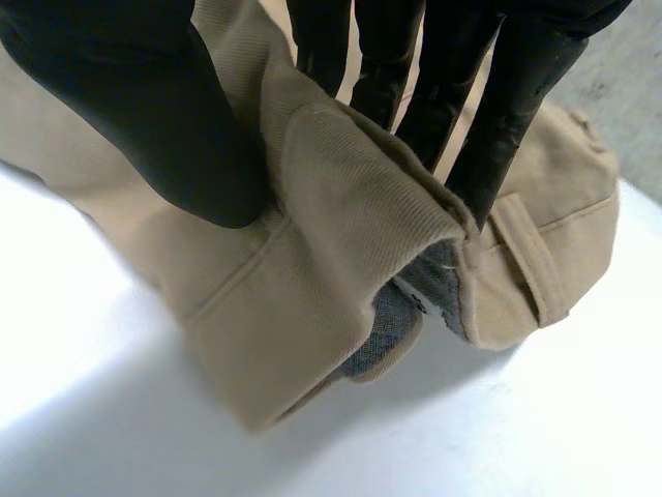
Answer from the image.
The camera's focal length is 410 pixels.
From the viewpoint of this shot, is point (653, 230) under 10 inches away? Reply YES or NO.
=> NO
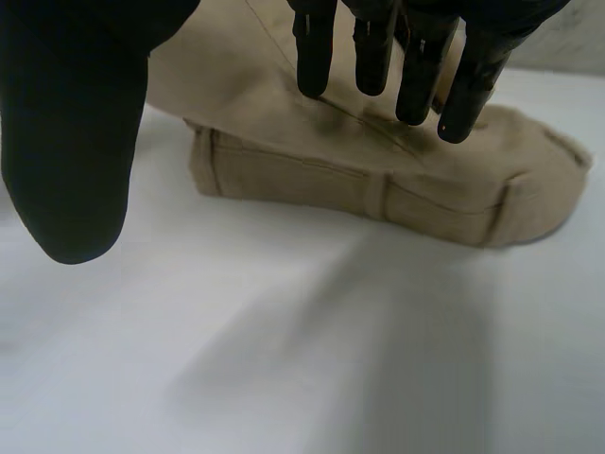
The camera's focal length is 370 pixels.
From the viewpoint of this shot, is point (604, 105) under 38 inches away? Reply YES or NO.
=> YES
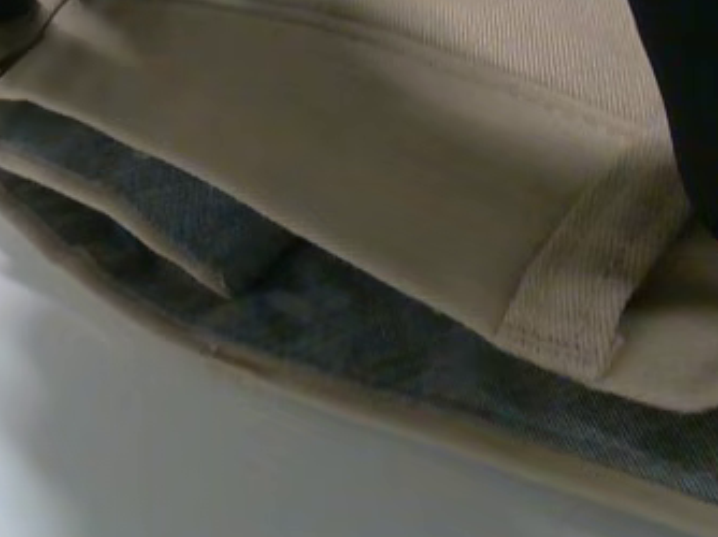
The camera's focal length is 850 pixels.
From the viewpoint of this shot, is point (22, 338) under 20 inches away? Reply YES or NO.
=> YES
